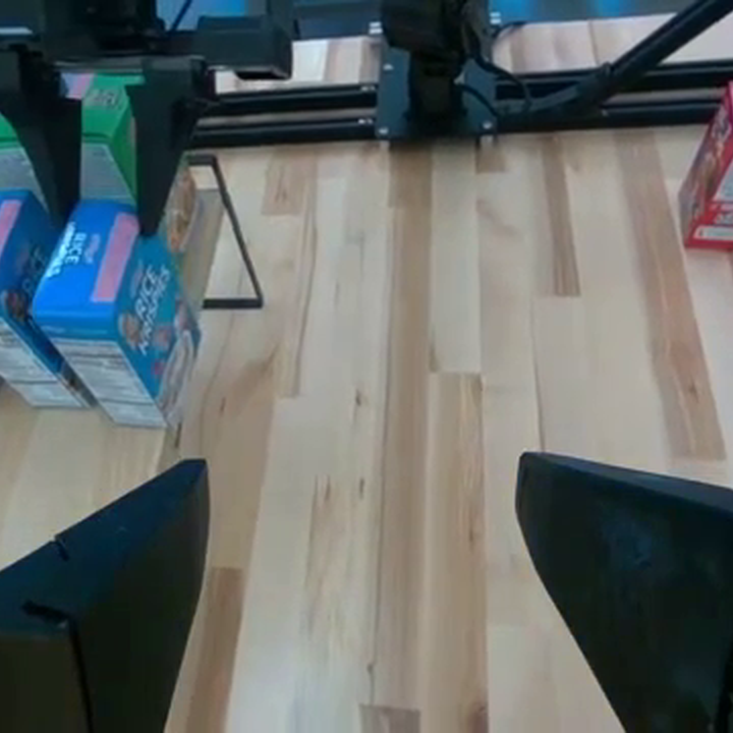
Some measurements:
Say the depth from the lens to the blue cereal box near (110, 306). 30.8 cm
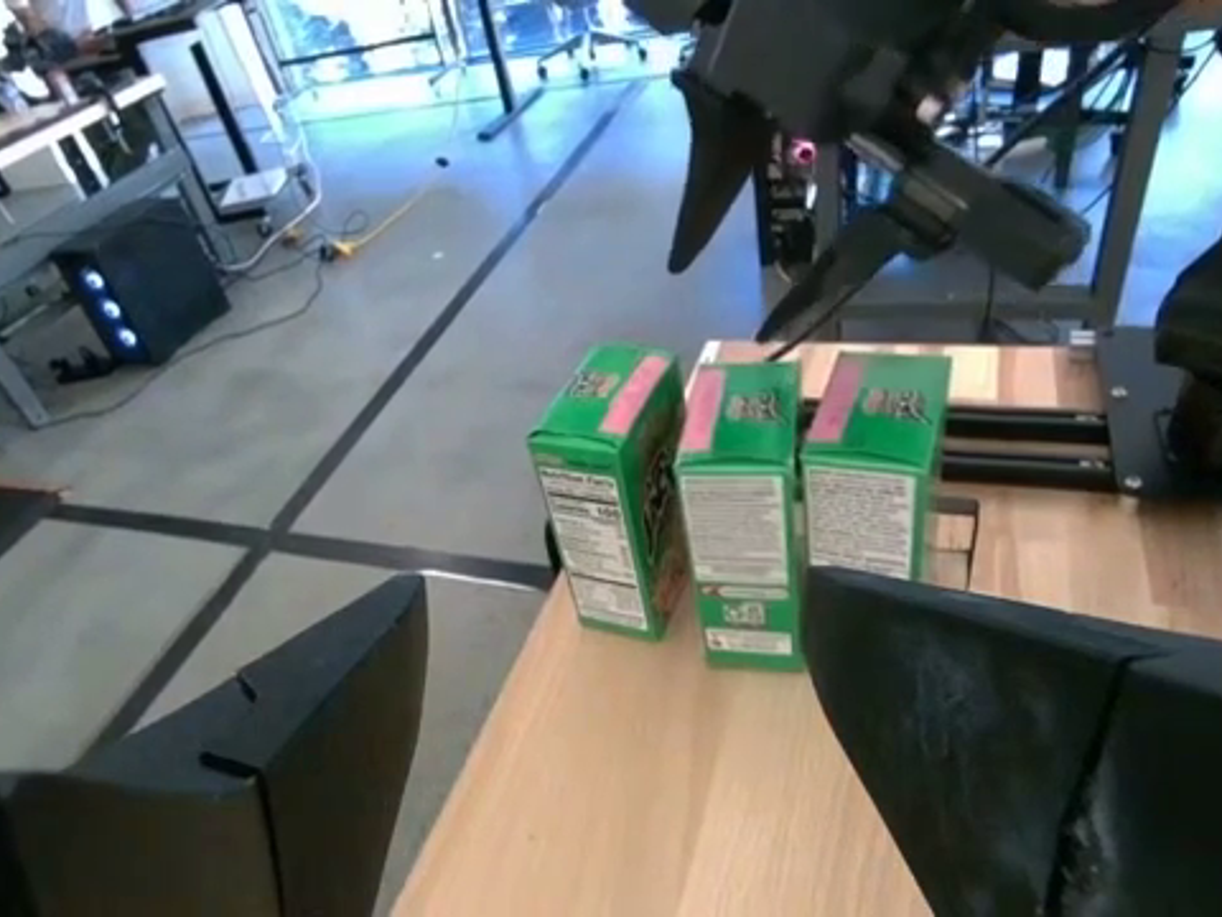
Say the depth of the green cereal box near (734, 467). 30.3 cm
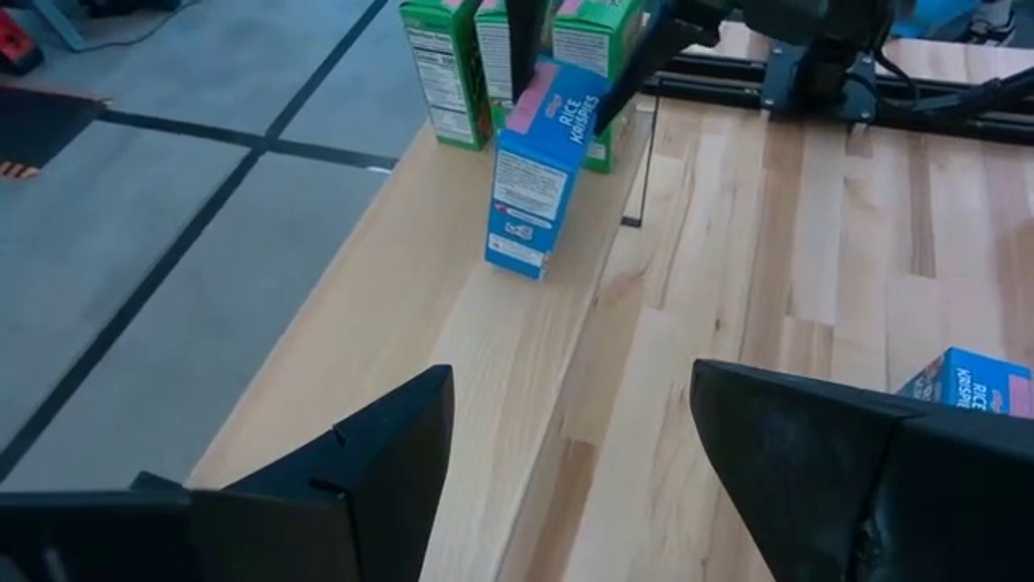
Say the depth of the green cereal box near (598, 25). 32.2 cm
